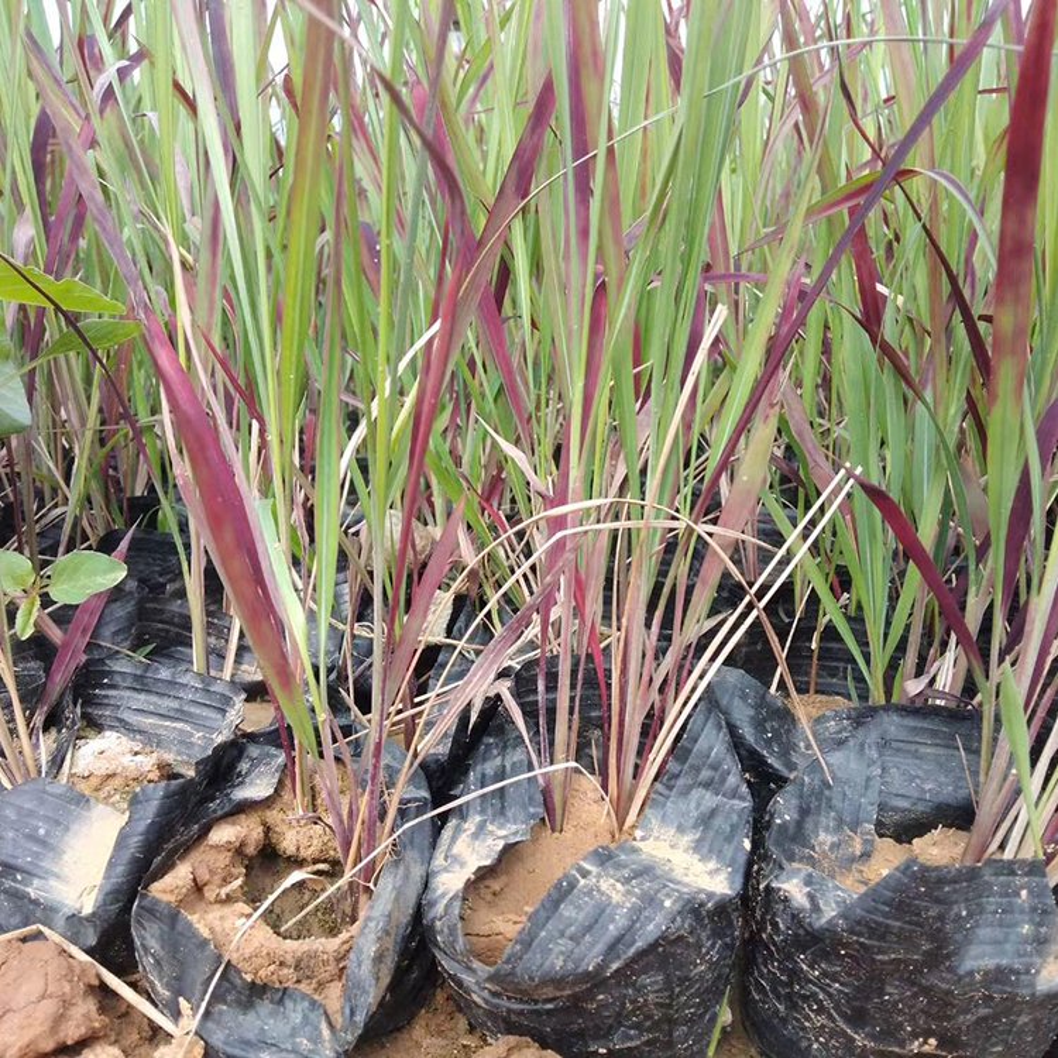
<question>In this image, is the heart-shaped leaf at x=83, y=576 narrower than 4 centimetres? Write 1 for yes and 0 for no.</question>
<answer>1</answer>
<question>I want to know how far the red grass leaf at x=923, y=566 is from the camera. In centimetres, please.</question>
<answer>44.3 centimetres</answer>
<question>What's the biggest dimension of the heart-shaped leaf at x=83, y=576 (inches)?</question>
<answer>1.3 inches</answer>
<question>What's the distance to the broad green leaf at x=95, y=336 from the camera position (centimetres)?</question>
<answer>48.9 centimetres</answer>
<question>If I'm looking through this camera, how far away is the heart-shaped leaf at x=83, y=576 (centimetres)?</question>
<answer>51.4 centimetres</answer>
